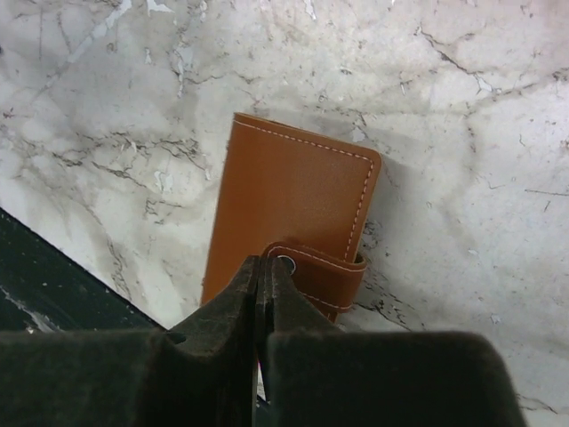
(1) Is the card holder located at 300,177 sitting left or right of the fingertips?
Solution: right
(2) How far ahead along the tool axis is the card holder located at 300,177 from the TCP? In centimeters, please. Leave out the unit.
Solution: 3.2
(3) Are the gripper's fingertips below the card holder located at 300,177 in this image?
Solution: yes
